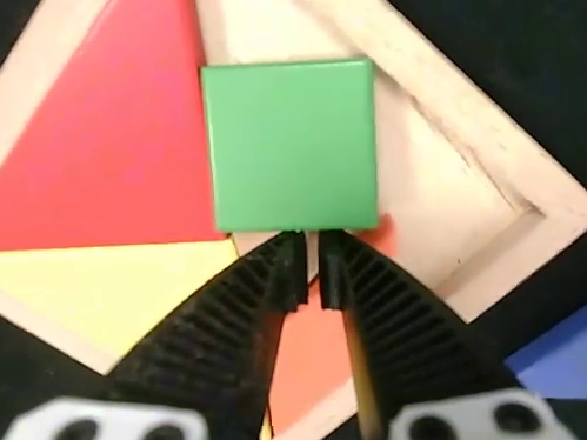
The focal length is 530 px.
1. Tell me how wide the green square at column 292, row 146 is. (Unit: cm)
3.5 cm
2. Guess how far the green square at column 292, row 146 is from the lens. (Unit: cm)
11.3 cm
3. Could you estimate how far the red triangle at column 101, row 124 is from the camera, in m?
0.115 m
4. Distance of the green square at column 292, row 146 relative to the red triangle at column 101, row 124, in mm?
41 mm
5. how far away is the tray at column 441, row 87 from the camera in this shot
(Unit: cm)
11.2 cm
